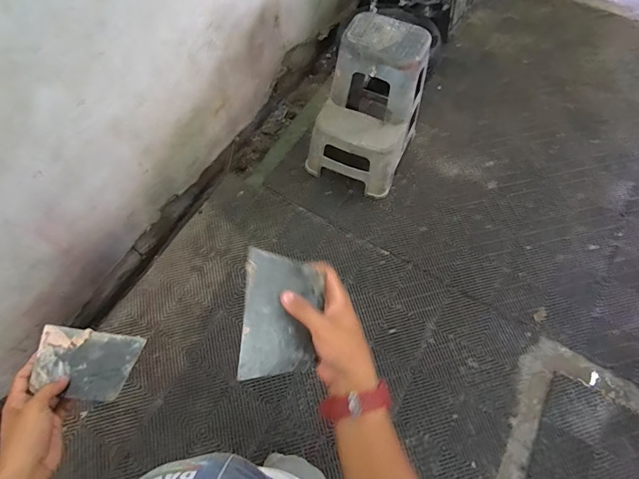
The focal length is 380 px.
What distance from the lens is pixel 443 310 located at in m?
1.664

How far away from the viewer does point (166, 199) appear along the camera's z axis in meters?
1.740

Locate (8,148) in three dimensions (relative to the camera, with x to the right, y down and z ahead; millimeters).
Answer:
(-854, -249, 1053)

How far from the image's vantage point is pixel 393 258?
69.40 inches

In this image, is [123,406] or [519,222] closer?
[123,406]

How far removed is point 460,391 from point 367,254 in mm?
680

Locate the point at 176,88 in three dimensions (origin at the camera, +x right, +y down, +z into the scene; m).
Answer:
(-0.546, -0.577, 1.460)

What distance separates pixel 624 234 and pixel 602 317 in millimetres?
457

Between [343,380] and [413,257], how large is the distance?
1.388 m

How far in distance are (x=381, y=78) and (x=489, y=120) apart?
83.3 centimetres

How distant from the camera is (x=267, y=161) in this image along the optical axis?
1949 mm

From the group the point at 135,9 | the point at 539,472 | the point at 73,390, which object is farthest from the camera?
the point at 539,472

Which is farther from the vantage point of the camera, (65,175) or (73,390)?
(65,175)

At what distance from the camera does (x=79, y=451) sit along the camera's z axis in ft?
4.631

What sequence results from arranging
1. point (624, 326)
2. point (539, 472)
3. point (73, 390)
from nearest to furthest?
point (73, 390)
point (539, 472)
point (624, 326)

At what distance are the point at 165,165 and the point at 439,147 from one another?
1.354 meters

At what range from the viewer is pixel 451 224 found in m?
1.834

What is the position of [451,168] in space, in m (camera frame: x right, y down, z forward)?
(0.671, -0.364, 1.956)

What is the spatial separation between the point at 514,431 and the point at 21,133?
190.3cm

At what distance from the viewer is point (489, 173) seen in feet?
6.309

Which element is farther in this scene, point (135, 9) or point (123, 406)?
point (123, 406)

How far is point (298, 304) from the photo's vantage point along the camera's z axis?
440mm

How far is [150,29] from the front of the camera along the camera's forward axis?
1258mm
